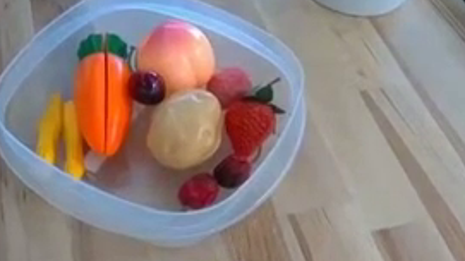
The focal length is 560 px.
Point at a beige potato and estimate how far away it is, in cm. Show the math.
Pixel: (184, 129)
Edge pixels: (184, 91), (184, 169)
Span in the image = 169 - 91 = 78 px
Physical span: about 4.8 cm
Depth = focal length * physical span / span in the image = 560 * 4.8 / 78 = 34.5 cm
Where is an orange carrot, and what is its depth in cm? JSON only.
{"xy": [103, 95], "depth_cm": 34.6}
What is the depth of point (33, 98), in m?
0.390
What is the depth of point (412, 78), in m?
0.443
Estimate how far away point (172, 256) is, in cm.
33.0
